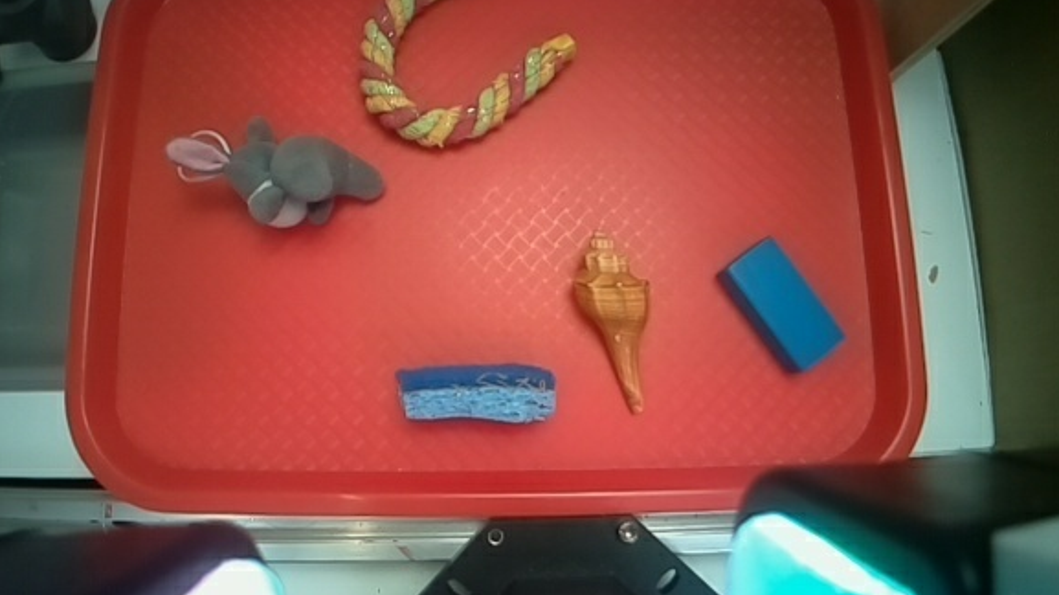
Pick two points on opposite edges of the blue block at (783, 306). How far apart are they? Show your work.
Real span ≈ 3.7 cm
Edges: (755, 327), (810, 287)
Span in pixels = √((810 − 755)² + (327 − 287)²) = 68 px
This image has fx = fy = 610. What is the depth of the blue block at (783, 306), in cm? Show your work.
Depth = focal length × real span / span in pixels = 610 × 3.7 / 68 = 33.2 cm
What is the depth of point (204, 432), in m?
0.330
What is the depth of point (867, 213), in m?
0.339
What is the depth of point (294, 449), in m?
0.328
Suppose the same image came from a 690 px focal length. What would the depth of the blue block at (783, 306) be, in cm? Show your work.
Depth = focal length × real span / span in pixels = 690 × 3.7 / 68 = 37.5 cm
